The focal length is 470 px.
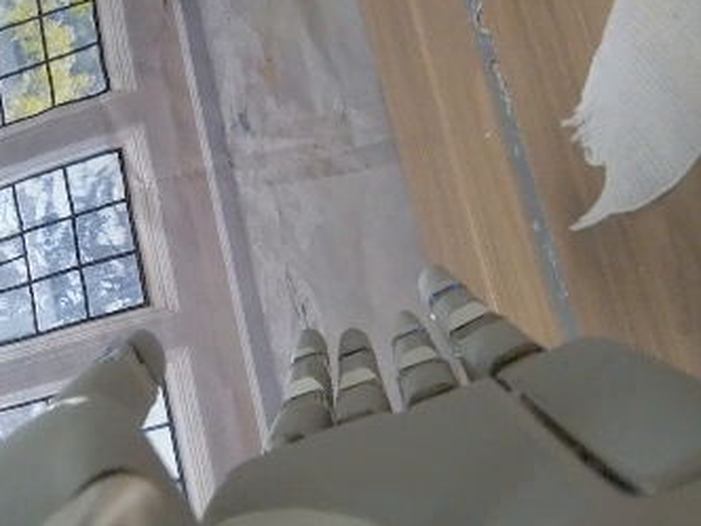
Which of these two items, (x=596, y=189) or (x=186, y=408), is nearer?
(x=596, y=189)

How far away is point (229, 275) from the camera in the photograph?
49.0 cm

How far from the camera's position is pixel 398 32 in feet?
1.382

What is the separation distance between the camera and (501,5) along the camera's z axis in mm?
241

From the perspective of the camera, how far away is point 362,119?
1.735 feet

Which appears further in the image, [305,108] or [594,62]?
[305,108]

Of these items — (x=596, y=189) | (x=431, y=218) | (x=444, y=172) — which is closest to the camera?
(x=596, y=189)

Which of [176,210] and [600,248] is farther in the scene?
[176,210]

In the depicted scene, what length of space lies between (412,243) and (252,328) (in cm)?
19.1

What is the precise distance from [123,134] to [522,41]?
434 mm

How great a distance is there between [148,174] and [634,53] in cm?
45.9

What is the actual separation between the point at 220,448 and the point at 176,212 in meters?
0.238

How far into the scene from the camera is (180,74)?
522 mm

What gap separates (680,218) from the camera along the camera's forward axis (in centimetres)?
16.3

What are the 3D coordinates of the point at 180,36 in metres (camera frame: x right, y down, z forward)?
(-0.196, -0.234, 0.529)

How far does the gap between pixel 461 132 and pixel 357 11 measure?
284 millimetres

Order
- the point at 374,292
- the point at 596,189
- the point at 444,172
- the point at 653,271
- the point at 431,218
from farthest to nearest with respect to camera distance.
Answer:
the point at 374,292 → the point at 431,218 → the point at 444,172 → the point at 596,189 → the point at 653,271

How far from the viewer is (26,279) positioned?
1.591 feet

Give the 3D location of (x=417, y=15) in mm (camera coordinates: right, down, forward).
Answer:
(45, -164, 366)

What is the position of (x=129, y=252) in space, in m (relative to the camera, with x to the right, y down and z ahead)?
(-0.243, -0.010, 0.487)

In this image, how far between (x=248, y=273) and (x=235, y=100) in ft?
0.589

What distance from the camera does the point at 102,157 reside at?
50.3 centimetres

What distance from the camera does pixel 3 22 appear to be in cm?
53.0
